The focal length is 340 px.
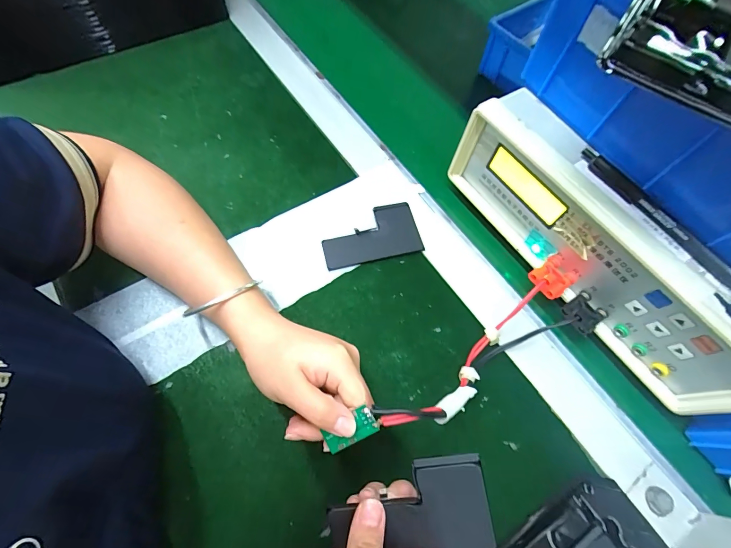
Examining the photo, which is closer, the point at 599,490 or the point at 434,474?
the point at 434,474

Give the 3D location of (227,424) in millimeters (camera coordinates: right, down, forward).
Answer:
(-108, 118, 267)

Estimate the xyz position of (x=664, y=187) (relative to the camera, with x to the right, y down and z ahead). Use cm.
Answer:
(21.5, -6.2, 24.5)

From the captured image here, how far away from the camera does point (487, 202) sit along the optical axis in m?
0.350

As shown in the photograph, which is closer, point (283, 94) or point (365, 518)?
point (365, 518)

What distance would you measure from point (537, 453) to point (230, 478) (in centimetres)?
23.6

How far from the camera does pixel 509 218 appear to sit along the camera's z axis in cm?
33.4

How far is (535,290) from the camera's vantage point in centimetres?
29.6

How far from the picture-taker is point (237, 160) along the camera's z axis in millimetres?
378

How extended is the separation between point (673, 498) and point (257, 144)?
1.629 feet

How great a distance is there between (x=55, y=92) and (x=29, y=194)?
29.7 cm

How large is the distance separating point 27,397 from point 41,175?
5.67 inches

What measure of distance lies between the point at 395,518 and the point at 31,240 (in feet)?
0.912

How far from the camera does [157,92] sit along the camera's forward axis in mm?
425

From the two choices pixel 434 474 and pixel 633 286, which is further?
pixel 633 286

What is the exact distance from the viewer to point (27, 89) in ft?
1.287

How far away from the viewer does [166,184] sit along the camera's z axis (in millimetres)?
286

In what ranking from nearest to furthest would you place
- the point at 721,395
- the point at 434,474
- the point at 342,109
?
1. the point at 434,474
2. the point at 721,395
3. the point at 342,109

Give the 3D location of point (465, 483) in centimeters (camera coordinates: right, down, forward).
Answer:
(5.7, 11.9, 19.4)

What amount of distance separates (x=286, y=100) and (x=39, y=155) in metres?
0.267

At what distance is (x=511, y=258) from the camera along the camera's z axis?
1.180 feet

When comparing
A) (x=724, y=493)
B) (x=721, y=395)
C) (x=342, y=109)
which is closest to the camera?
(x=721, y=395)

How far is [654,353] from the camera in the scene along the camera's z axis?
27.3 centimetres
